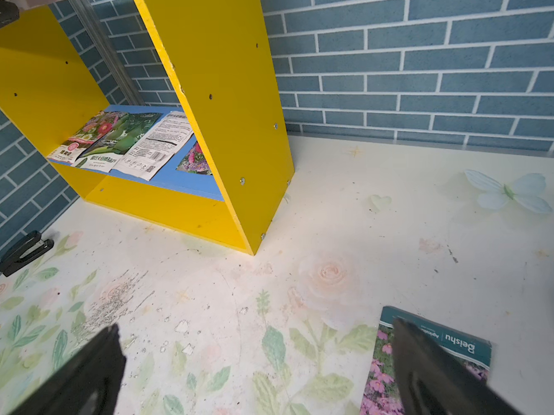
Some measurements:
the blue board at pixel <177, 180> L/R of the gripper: Left
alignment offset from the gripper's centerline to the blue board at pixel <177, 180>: Left: 11.9 cm, down: 12.3 cm
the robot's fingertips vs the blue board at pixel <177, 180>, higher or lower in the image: Lower
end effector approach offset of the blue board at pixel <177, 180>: 33.5 cm
